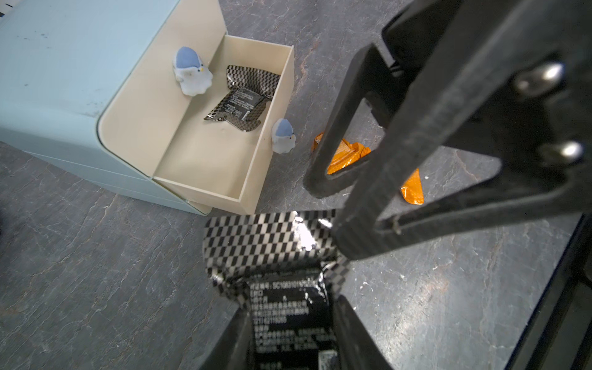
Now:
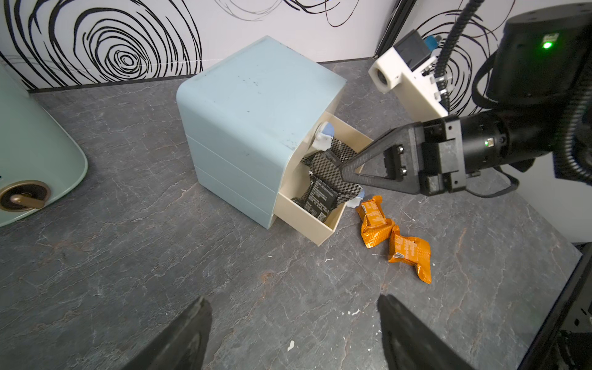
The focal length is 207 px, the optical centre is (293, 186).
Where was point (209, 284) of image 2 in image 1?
[156, 299]
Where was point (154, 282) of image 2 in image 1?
[97, 318]
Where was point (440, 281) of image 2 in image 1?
[438, 195]
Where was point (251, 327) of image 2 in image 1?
[211, 330]
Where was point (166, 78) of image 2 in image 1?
hidden
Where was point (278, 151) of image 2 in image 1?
[74, 129]
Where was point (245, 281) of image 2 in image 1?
[195, 282]
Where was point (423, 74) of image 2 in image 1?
moved
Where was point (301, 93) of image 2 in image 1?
[121, 20]
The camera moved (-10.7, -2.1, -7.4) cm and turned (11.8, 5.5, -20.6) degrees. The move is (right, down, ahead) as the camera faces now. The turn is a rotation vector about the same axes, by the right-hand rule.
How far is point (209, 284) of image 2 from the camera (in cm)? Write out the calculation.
Same point in image 1: (156, 299)
Lens distortion: small, but non-square pixels can throw off triangulation
Estimated depth ≈ 26.7 cm
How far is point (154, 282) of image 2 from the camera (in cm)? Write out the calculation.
Same point in image 1: (97, 318)
Lens distortion: small, but non-square pixels can throw off triangulation
Estimated depth ≈ 25.6 cm
